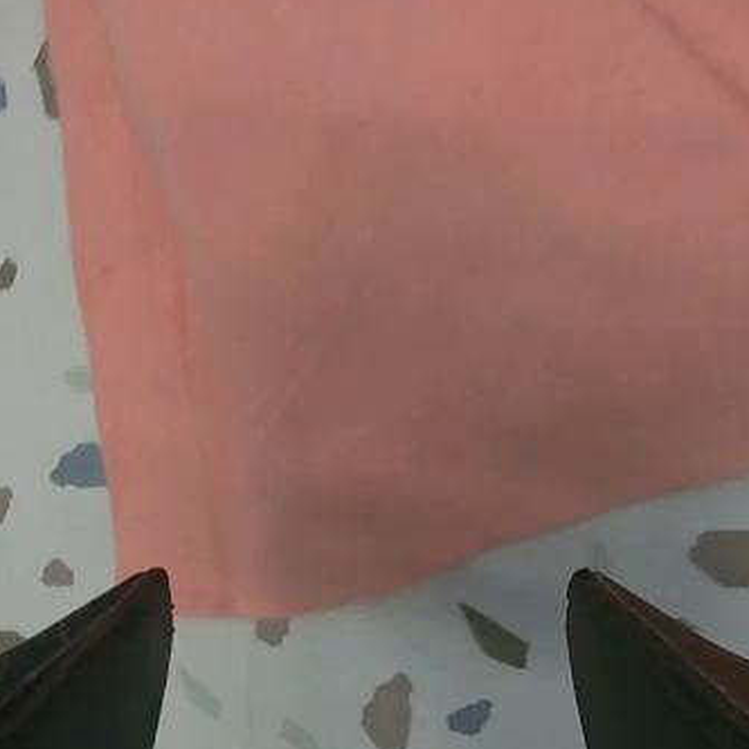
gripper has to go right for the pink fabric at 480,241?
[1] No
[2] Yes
2
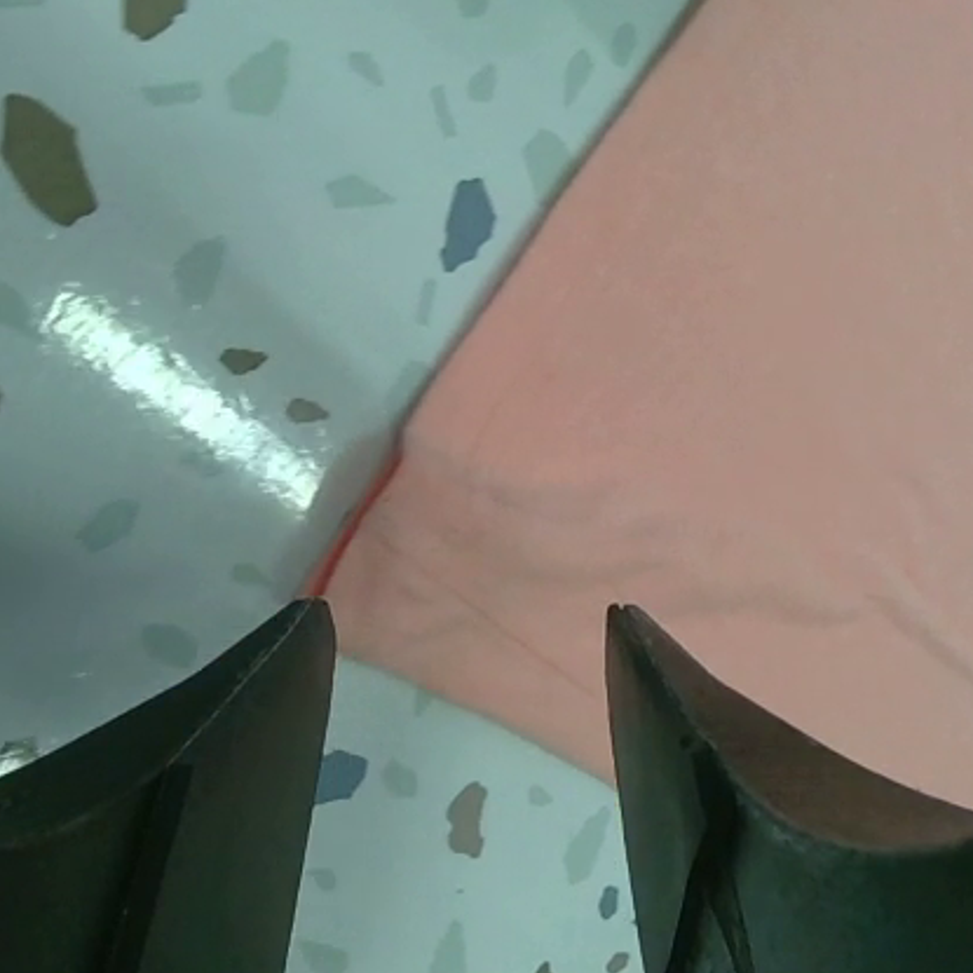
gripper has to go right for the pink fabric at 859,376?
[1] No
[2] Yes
2
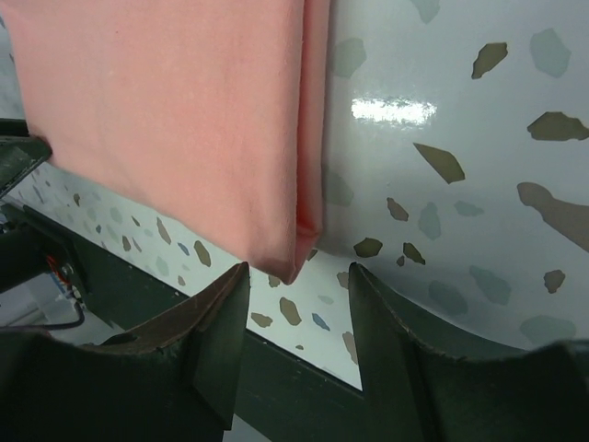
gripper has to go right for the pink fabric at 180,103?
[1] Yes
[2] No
2
